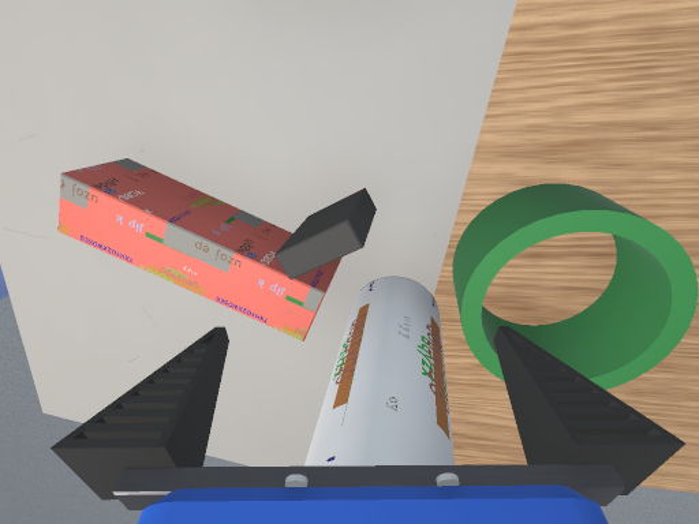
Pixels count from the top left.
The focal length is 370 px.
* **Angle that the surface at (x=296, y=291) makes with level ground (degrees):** 1
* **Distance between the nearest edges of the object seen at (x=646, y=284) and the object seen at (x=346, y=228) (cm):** 4.9
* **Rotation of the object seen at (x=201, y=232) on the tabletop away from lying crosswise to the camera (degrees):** 23
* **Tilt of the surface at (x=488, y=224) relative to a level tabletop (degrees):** 90
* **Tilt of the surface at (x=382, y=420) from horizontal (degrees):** 90
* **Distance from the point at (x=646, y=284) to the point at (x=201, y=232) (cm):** 21.2
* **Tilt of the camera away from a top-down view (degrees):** 26
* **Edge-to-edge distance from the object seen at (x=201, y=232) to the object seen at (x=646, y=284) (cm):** 6.4
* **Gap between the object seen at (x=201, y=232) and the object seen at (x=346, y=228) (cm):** 0.6
